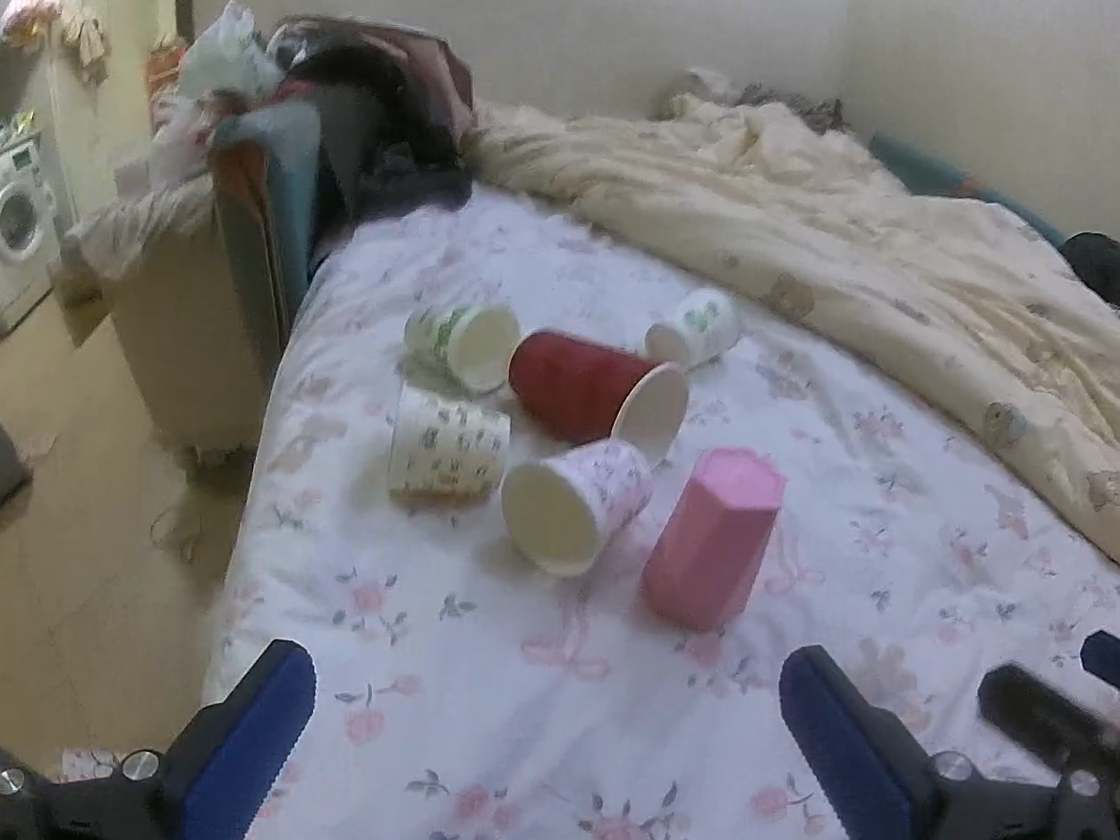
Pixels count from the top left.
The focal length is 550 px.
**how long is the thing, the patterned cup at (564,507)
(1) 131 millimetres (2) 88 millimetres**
2

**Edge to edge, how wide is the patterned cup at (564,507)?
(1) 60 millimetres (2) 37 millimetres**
1

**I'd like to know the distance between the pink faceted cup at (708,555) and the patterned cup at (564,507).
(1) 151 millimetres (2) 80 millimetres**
2

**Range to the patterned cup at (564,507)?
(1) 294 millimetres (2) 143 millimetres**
1

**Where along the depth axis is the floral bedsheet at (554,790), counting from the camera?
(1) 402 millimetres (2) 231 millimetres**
2

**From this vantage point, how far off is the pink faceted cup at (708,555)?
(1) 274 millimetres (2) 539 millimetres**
1

